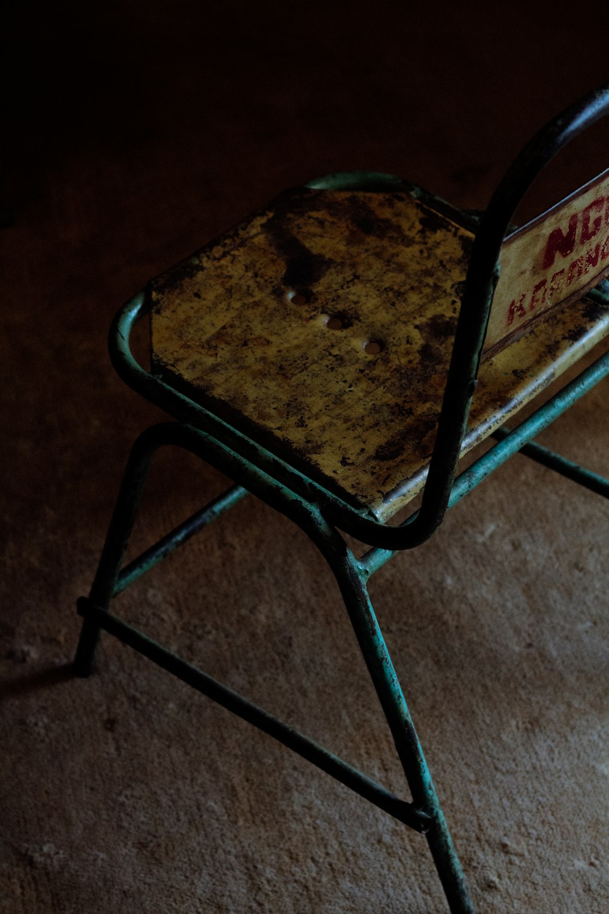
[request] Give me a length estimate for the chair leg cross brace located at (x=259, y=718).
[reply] 1.4 feet
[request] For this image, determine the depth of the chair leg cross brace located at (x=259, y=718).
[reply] 5.0 feet
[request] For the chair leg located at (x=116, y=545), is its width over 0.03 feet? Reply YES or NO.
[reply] YES
